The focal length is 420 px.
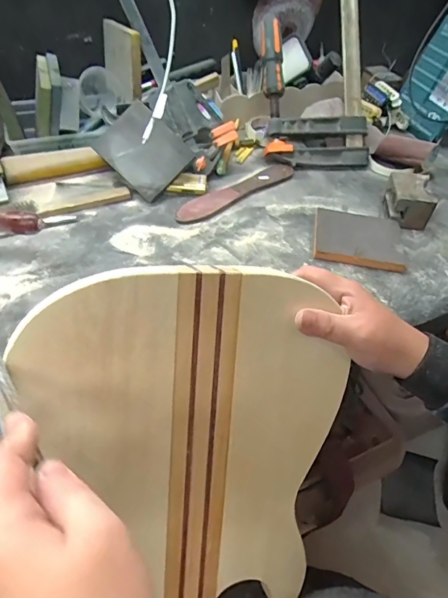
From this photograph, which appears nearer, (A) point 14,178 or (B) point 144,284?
(B) point 144,284

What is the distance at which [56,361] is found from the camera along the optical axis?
32.2 cm

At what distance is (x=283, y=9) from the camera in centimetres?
72.2

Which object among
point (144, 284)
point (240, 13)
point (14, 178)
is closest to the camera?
point (144, 284)

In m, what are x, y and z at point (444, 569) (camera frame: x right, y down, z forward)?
(0.545, 0.668, 1.038)

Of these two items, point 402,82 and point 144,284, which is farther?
point 402,82

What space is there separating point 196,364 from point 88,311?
10.5cm

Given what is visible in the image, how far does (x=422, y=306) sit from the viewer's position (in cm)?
52.1

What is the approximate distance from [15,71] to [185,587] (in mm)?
739

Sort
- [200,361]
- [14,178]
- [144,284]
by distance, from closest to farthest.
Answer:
[144,284]
[200,361]
[14,178]

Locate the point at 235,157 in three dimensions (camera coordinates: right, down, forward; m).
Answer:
(0.019, -0.241, 0.712)

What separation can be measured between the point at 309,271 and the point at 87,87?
0.537 meters

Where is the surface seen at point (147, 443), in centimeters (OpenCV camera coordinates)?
(-6.6, 12.5, 36.4)

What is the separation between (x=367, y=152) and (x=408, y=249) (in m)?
0.216

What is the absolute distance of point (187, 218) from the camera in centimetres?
59.1

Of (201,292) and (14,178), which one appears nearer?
(201,292)

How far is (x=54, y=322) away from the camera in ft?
1.030

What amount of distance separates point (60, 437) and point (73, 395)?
3.8 cm

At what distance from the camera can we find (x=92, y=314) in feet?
1.059

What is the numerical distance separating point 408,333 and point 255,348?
157mm

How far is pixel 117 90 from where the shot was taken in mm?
674

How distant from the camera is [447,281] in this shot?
1.811 ft

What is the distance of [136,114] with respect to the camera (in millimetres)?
611
